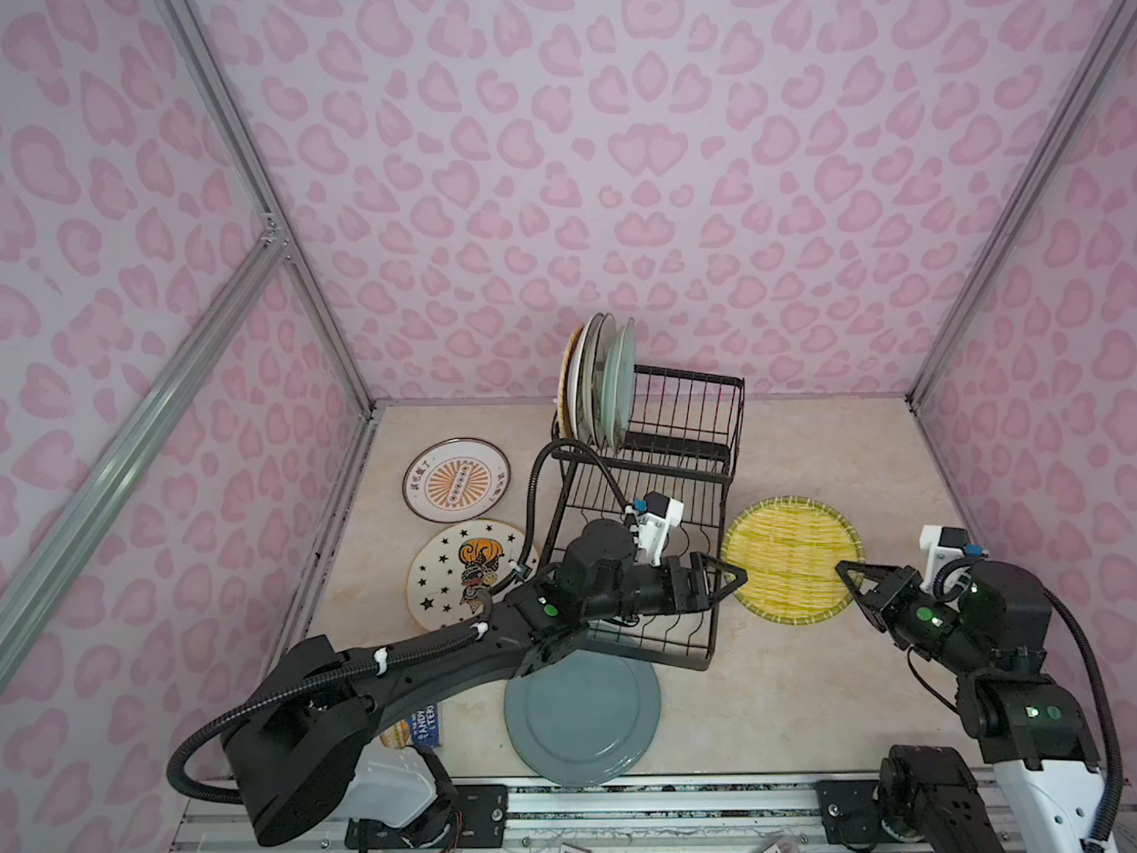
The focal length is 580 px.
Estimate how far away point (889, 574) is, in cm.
66.9
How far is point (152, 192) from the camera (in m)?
0.71
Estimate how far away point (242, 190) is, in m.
0.87
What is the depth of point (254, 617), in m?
0.91
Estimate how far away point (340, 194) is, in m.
0.92
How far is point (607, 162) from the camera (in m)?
0.90
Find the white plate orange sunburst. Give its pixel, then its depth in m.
(449, 479), 1.092 m
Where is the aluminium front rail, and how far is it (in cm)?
(586, 815), 76.4 cm
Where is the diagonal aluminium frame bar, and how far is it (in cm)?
(267, 252), 89.6 cm
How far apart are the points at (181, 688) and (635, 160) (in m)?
0.98
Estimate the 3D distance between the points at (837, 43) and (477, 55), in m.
0.49
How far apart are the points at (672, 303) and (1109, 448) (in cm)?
70.1
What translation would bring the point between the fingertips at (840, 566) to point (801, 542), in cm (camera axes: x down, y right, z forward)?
-2.4, -3.6, 4.0
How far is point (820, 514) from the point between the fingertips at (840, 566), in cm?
7.4
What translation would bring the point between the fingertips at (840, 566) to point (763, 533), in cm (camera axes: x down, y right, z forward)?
-3.3, -8.3, 5.4
